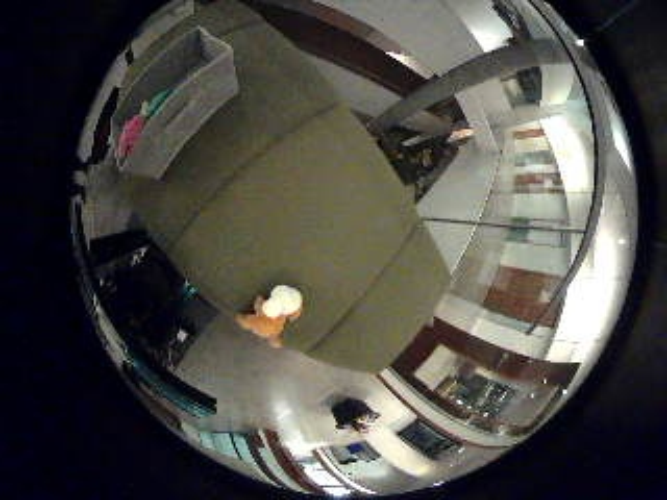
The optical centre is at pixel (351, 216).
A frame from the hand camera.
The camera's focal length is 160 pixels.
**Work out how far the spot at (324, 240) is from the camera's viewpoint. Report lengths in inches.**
18.2 in

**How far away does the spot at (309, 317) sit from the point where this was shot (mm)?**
445 mm

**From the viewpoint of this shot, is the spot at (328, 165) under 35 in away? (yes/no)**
Yes

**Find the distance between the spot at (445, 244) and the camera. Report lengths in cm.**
225.6 cm

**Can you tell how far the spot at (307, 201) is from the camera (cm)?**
43.6 cm

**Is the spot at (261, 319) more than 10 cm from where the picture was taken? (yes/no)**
Yes

